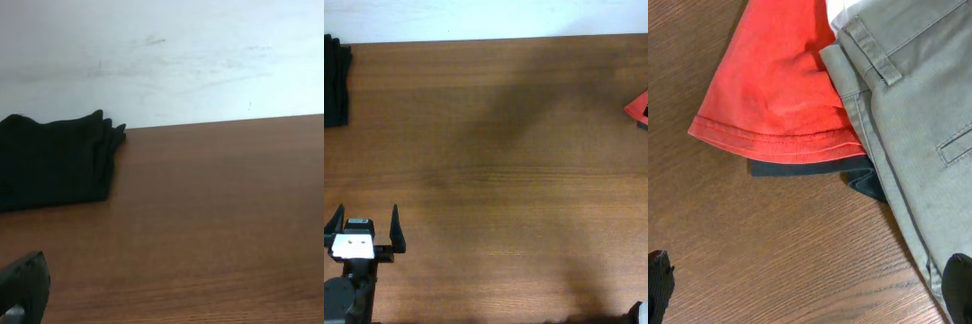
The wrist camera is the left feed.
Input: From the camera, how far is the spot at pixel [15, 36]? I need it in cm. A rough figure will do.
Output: 57 centimeters
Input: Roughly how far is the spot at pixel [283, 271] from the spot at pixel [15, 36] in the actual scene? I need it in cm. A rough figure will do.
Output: 60 centimeters
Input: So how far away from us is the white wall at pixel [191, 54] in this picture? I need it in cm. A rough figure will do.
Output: 56 centimeters
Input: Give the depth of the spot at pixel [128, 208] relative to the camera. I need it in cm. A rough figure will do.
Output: 41 centimeters
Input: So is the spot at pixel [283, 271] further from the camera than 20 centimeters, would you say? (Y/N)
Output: Y
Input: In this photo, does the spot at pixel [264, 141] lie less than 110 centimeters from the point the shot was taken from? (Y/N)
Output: Y
